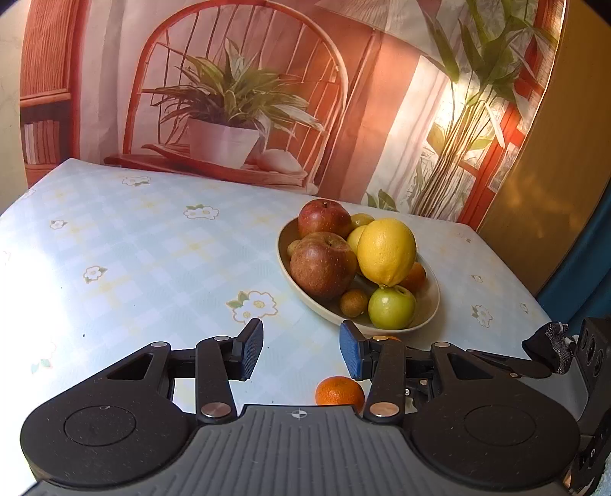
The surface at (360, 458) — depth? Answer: 44 millimetres
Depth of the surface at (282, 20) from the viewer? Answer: 367 millimetres
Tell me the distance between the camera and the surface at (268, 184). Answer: 569 millimetres
